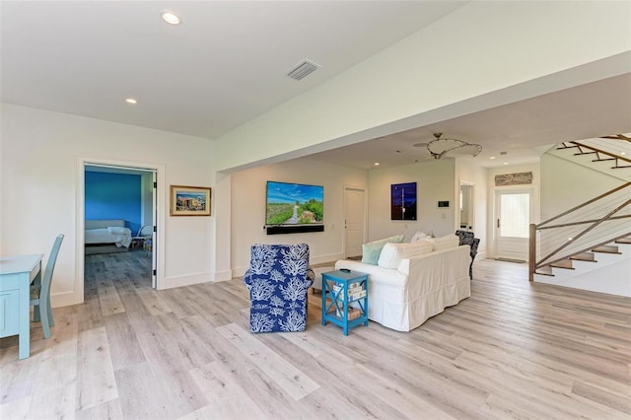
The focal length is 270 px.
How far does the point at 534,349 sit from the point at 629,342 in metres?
1.12

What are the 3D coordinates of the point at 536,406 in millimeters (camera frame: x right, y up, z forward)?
(1559, -1385, 1902)

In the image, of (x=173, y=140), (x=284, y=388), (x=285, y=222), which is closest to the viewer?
(x=284, y=388)

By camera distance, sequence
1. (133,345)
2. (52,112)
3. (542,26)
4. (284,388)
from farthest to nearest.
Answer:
(52,112), (133,345), (284,388), (542,26)

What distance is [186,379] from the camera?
2.21 metres

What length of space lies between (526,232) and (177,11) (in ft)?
29.5

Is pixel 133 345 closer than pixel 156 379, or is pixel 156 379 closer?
pixel 156 379

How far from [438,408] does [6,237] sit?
5.31 metres

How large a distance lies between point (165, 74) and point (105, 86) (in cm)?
85

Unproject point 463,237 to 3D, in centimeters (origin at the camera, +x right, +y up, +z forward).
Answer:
(301, -55, 547)

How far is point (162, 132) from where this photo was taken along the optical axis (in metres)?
4.73

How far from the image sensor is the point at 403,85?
7.20ft

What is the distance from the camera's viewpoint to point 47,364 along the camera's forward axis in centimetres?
242

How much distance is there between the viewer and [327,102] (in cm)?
288

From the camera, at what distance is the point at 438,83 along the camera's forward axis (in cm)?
198

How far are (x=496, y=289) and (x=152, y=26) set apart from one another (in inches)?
232

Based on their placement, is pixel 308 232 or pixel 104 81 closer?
pixel 104 81

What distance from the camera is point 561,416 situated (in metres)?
1.81

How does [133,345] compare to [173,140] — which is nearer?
[133,345]

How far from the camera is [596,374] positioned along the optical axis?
2279 mm

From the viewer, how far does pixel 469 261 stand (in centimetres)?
459

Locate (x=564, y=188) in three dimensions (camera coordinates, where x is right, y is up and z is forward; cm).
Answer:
(562, 48, 610)

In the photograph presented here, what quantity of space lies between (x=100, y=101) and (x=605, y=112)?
6.44 m
